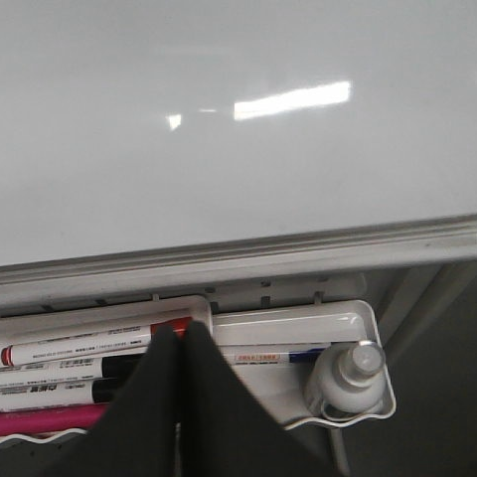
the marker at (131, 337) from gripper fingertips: 249 millimeters
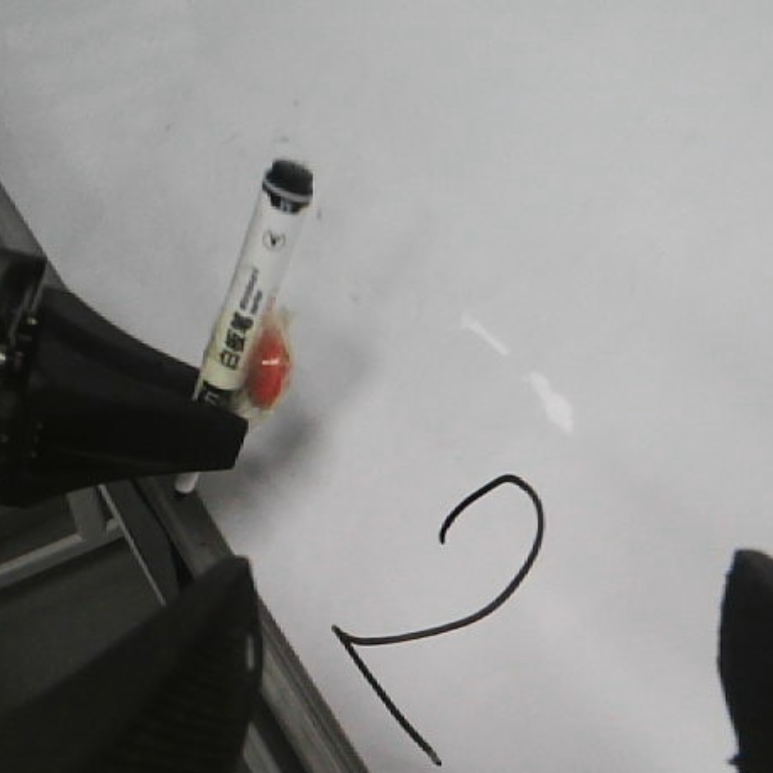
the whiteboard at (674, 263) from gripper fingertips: 192 millimeters
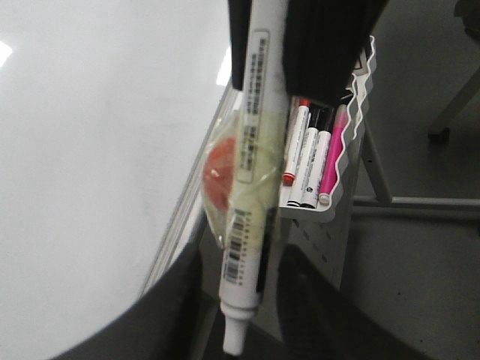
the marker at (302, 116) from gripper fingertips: 376 millimeters
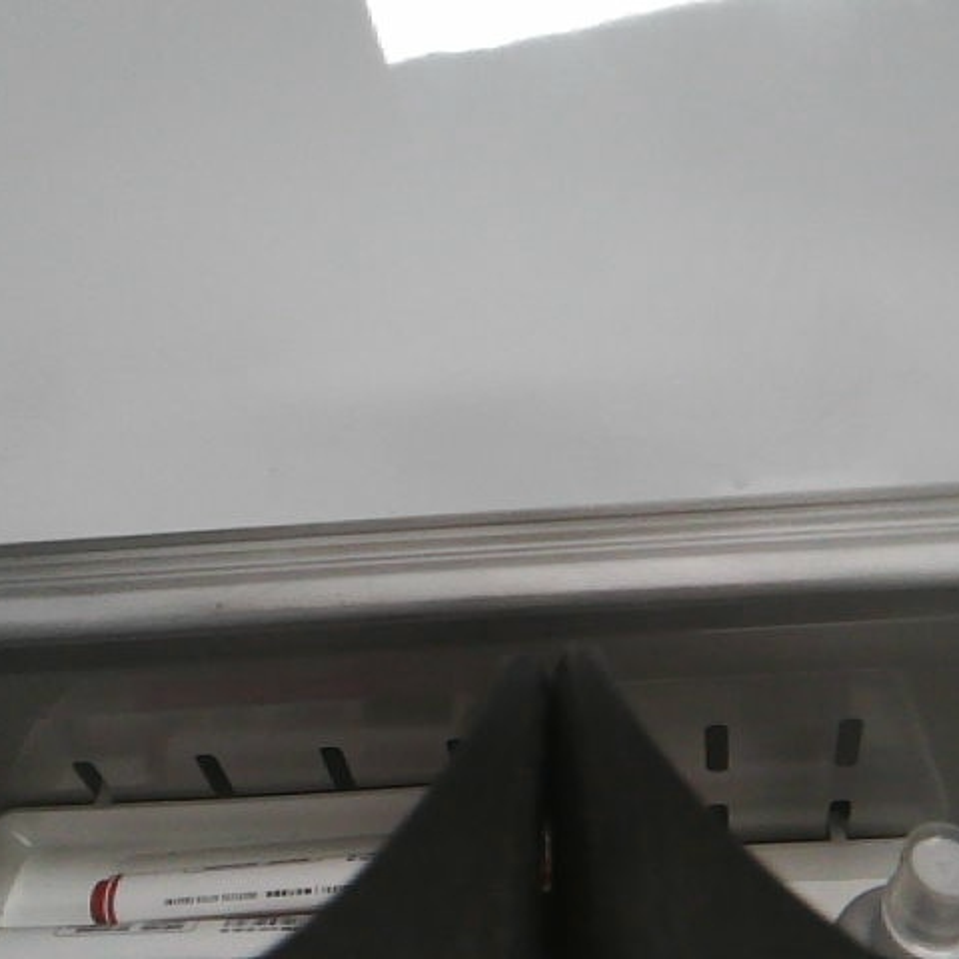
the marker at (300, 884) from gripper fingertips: 231 millimeters
